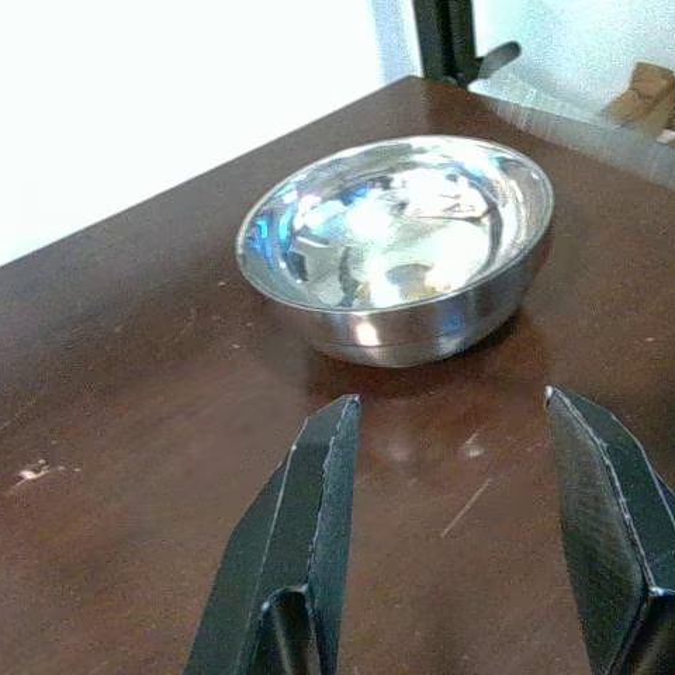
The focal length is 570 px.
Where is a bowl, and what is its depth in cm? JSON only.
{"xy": [398, 239], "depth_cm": 33.9}
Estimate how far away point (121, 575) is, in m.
0.24
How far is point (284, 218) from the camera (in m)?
0.33
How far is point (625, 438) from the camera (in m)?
0.09
